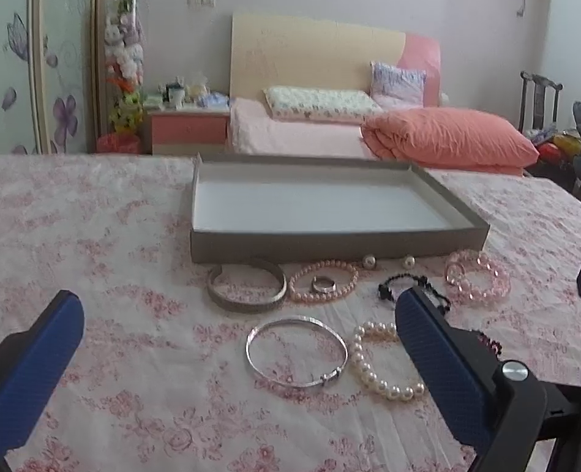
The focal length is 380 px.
> The patterned pillow at (320, 97) closer than the folded salmon-pink quilt at (452, 136)?
[A] Yes [B] No
B
> The bed at (305, 139) closer than the floral bedspread at (121, 219)?
[A] No [B] Yes
A
> The pale wooden headboard at (317, 51) closer than the point at (460, 288)?
[A] Yes [B] No
B
> The point at (524, 333) closer than the pink bedside cabinet at (190, 130)?
[A] Yes [B] No
A
> The point at (503, 251) closer than the point at (27, 302)?
[A] Yes [B] No
B
> The point at (19, 26) closer than the point at (164, 103)?
[A] No [B] Yes
B
> How far is the point at (494, 16) from where the picture was taken?
[A] 15.51 m [B] 4.38 m [C] 2.33 m [D] 8.24 m
C
> Could you tell me how far apart the bed at (305, 139) and the floral bedspread at (121, 219) really are?
[A] 2.61 m [B] 0.42 m [C] 0.77 m [D] 1.42 m
D
